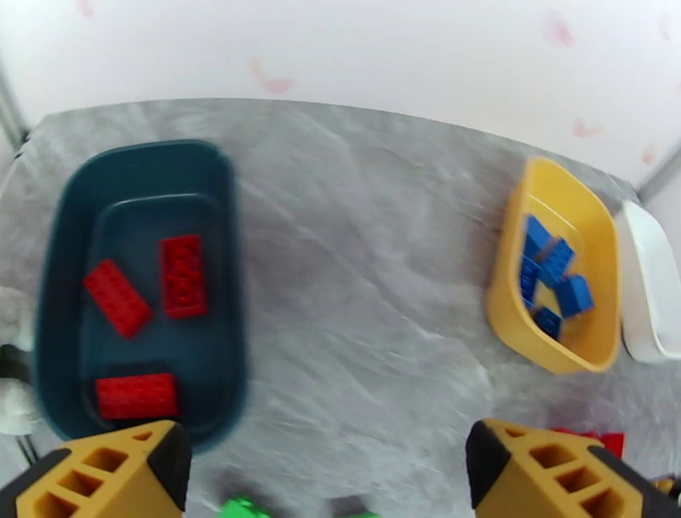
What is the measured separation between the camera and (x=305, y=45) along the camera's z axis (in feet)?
1.124

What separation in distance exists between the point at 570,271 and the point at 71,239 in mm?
541

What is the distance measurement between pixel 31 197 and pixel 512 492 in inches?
18.67

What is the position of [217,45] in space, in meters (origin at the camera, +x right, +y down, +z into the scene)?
(-0.127, -0.249, 0.329)

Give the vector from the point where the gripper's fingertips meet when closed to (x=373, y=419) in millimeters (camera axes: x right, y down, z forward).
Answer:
(32, 74, 178)

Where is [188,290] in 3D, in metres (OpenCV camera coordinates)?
(-0.111, 0.018, 0.266)

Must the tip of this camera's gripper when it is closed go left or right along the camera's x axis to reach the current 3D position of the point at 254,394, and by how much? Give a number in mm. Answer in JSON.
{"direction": "left", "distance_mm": 61}

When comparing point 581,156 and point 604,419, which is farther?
point 581,156

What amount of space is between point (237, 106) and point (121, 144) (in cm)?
14.9

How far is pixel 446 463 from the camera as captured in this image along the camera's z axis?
25.8cm

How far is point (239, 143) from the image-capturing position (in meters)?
0.367

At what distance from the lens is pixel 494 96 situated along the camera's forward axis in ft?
1.313

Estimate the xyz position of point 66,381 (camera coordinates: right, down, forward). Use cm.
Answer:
(-20.5, 8.8, 20.7)

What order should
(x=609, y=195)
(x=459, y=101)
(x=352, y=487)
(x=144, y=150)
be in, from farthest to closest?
1. (x=609, y=195)
2. (x=459, y=101)
3. (x=144, y=150)
4. (x=352, y=487)

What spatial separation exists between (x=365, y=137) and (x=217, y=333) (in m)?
0.277

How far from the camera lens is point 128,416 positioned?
0.707 feet

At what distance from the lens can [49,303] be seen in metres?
0.204

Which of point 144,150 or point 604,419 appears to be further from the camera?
point 604,419

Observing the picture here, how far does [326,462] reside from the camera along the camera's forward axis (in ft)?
0.810

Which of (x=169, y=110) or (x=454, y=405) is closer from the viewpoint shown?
(x=454, y=405)

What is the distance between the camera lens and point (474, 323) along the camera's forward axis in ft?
1.052

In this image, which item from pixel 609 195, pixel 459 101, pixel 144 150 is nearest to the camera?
pixel 144 150

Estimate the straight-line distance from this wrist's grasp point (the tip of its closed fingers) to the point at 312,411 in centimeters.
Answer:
18.5

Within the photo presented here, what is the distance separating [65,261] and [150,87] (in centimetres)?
25.7

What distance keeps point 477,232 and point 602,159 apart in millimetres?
394

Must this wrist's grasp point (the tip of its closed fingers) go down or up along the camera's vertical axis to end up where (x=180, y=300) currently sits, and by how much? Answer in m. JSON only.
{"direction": "up", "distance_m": 0.023}

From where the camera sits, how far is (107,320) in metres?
0.258
